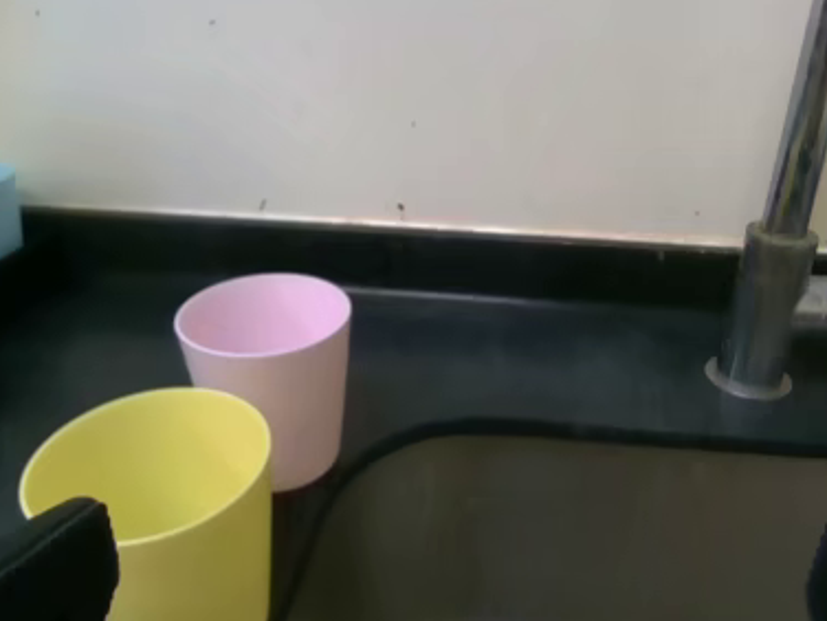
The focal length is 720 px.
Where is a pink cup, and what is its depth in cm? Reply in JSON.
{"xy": [265, 324], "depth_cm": 34.0}
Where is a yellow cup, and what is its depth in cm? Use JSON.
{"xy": [161, 452], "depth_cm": 26.0}
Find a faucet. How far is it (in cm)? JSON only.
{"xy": [788, 298], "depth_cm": 37.9}
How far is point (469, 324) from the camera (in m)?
0.467
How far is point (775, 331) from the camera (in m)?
0.388
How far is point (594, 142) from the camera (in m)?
0.463
